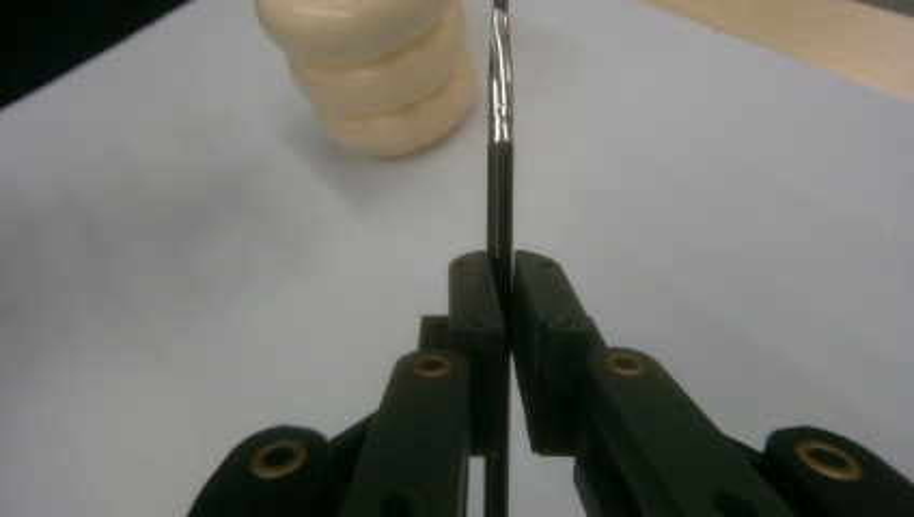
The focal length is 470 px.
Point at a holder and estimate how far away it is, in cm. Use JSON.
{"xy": [371, 74], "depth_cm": 23.3}
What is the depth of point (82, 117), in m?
0.358
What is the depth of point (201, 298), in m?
0.256
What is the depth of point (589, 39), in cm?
30.3
